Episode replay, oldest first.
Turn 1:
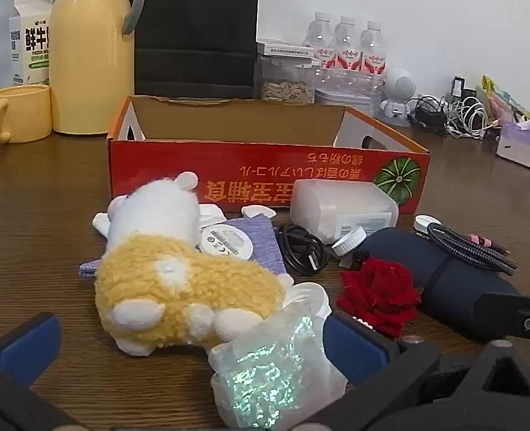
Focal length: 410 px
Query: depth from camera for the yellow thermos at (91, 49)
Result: 20.7 inches.
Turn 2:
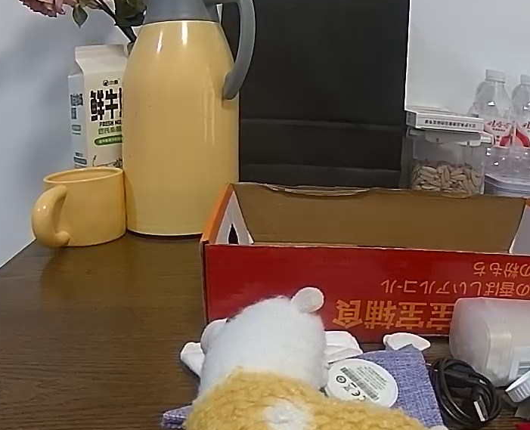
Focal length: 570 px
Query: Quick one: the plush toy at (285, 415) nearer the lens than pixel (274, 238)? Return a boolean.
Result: True
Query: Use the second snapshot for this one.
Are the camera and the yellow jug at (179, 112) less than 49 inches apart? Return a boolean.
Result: True
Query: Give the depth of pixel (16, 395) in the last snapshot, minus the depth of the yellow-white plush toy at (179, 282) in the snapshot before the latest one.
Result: 4.5 inches.
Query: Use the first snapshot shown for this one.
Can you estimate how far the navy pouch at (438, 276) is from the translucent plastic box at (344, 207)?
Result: 4.0 inches.
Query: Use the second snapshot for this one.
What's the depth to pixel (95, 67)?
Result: 27.1 inches.
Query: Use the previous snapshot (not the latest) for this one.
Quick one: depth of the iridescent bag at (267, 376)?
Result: 6.6 inches.
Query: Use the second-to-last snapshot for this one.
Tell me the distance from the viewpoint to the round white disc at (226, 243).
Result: 11.5 inches.
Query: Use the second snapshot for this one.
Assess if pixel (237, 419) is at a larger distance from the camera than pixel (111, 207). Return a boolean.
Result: False
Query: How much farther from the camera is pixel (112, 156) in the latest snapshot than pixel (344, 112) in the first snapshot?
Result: 3.9 inches.
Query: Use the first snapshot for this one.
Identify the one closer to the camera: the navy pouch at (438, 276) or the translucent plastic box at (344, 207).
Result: The navy pouch.
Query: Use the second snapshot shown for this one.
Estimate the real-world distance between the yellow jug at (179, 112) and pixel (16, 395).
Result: 14.8 inches.
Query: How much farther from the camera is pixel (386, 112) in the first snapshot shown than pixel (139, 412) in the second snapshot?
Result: 24.3 inches.
